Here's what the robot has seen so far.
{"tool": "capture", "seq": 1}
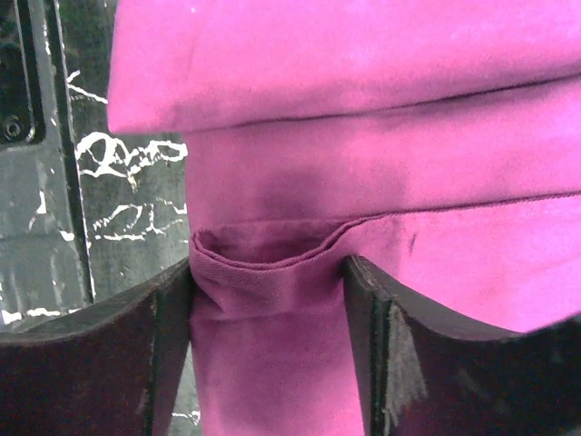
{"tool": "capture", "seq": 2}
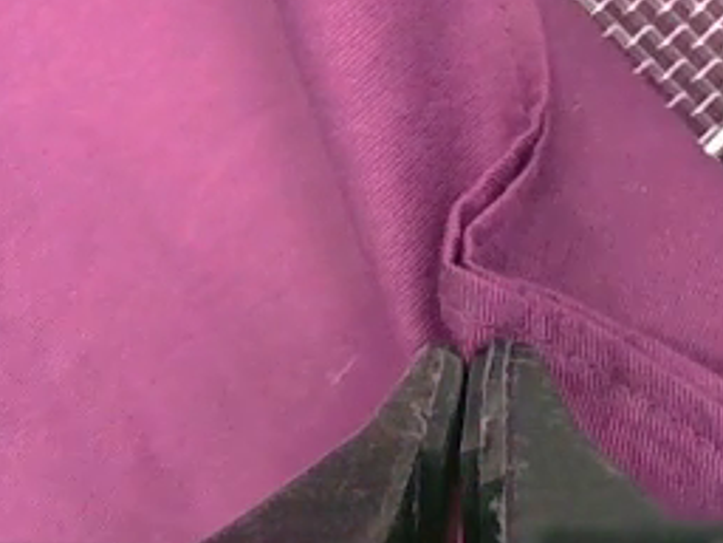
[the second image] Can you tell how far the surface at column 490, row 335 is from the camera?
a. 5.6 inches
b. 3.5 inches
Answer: a
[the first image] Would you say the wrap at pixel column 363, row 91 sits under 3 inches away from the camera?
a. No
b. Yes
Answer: a
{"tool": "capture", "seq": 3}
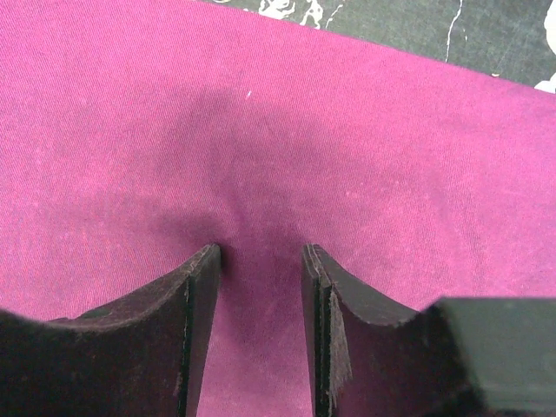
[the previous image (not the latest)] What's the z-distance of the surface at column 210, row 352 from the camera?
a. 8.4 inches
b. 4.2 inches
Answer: a
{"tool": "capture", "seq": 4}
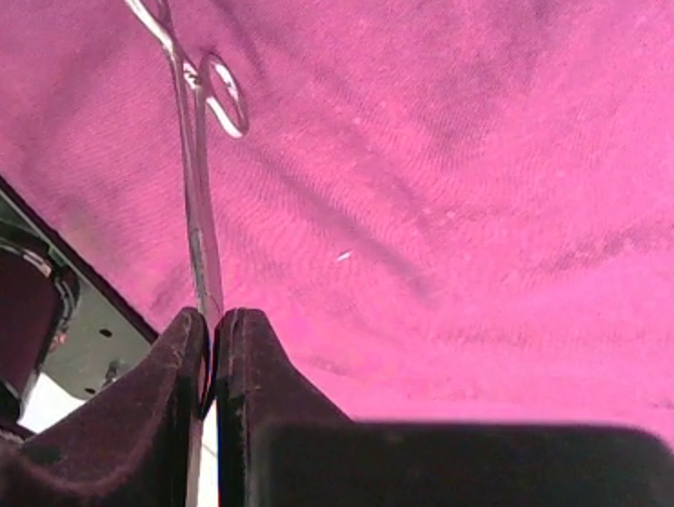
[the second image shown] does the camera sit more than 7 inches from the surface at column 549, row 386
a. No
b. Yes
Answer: a
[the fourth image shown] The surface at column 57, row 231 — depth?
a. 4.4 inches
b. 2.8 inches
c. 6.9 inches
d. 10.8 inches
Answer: d
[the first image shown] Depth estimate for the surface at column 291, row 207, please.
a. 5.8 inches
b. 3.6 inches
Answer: a
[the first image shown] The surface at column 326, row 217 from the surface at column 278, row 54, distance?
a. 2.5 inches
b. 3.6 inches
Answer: a
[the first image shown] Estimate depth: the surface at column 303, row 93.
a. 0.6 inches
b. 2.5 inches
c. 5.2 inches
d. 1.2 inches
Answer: c
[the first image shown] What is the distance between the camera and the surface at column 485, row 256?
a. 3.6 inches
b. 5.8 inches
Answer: b
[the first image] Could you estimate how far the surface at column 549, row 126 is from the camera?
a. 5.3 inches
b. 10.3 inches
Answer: a
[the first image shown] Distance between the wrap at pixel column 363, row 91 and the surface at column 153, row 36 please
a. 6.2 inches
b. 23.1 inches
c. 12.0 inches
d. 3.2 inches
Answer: d
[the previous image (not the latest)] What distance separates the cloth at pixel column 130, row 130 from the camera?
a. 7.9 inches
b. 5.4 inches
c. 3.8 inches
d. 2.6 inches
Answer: b
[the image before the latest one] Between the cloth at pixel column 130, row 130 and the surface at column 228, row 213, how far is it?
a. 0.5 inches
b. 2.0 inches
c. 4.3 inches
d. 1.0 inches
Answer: b
